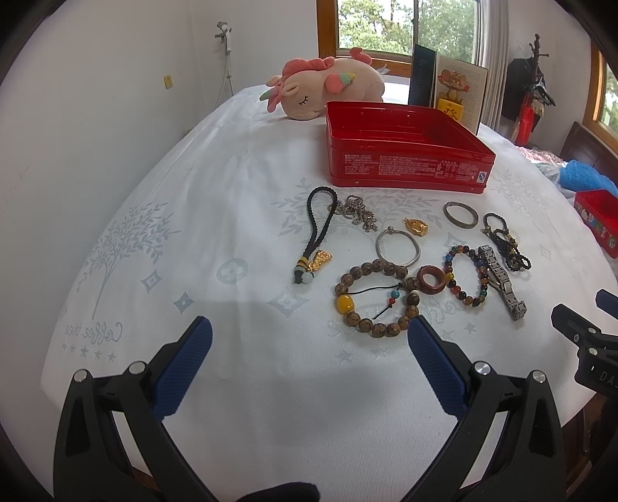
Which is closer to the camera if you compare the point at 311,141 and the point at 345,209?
The point at 345,209
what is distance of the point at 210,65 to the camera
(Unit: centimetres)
~125.3 centimeters
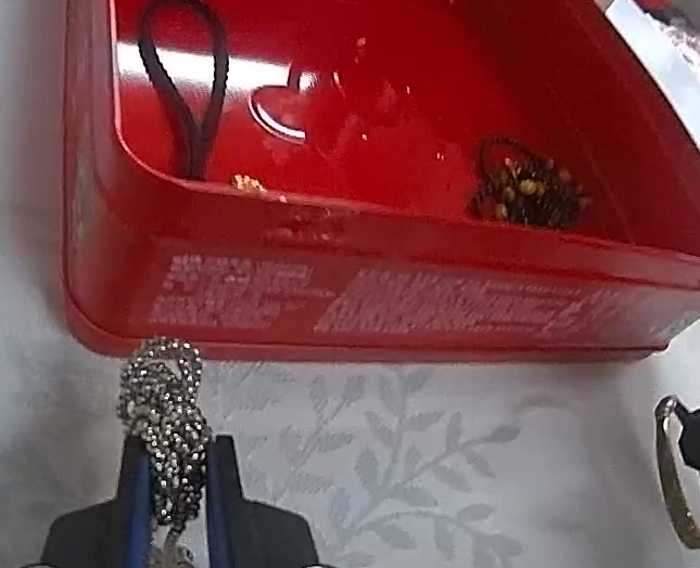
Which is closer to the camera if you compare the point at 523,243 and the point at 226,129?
The point at 523,243
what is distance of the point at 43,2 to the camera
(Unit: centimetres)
~22.6 centimeters
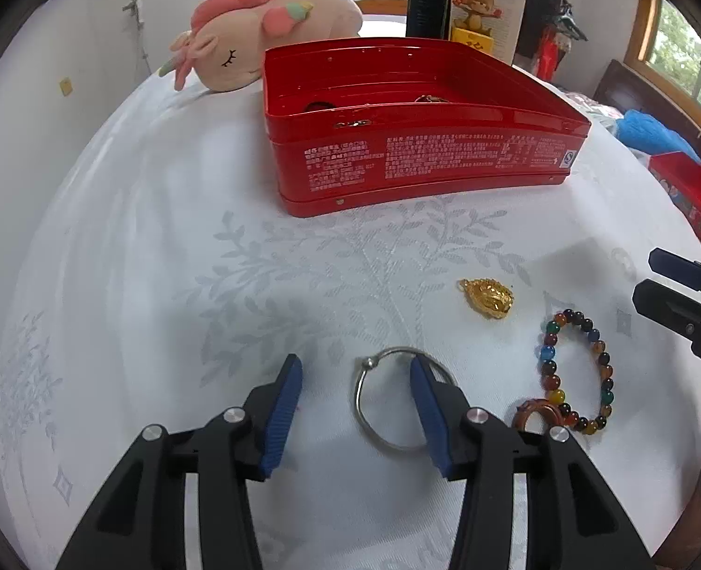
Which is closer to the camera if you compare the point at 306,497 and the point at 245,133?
The point at 306,497
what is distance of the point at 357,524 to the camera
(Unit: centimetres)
~8.7 centimeters
